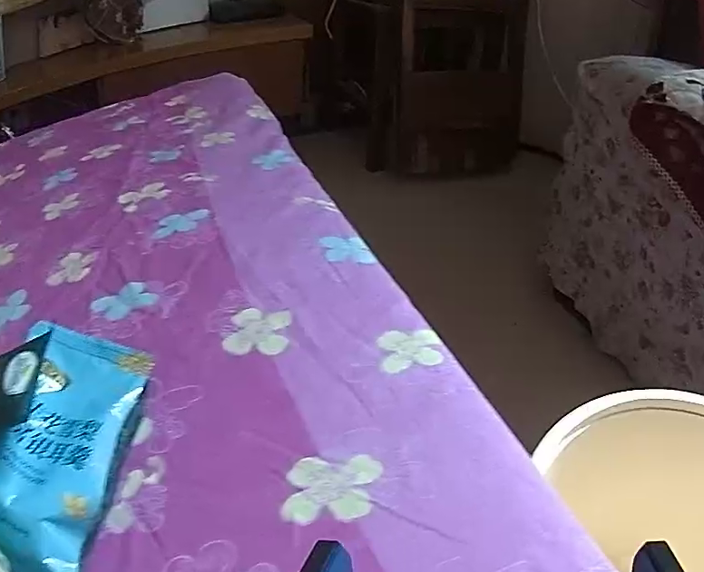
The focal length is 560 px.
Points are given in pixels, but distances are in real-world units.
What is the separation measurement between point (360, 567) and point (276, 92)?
1.431 m

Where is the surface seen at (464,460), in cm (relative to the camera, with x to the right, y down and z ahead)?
(4.7, 7.5, 22.8)

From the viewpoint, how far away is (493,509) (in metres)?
0.206

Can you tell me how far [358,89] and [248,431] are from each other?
5.106ft

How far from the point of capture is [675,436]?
0.370 meters

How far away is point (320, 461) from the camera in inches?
9.02

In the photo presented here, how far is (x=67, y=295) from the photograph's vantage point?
1.102ft

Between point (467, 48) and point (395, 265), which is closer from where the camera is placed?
point (395, 265)

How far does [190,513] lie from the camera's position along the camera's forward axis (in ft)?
0.684

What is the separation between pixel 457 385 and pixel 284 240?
167 mm

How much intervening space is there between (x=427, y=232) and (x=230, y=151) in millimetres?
802

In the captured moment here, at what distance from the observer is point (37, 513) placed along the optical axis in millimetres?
179

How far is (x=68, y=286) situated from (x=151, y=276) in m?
0.063

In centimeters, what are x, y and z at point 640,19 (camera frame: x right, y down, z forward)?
(75.4, -82.1, 132.8)

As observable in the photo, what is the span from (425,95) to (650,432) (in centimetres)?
114.7

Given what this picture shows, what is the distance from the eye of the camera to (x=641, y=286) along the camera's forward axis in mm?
775

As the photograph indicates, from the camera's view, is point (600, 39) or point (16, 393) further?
point (600, 39)

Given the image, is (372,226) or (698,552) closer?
(698,552)

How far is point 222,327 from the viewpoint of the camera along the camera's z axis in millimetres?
302

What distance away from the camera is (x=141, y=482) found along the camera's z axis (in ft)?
0.726

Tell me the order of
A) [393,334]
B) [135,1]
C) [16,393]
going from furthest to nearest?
[135,1], [393,334], [16,393]

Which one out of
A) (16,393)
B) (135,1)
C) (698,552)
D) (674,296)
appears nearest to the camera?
(16,393)

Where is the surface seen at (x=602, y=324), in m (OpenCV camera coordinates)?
(0.437, 0.059, 0.907)
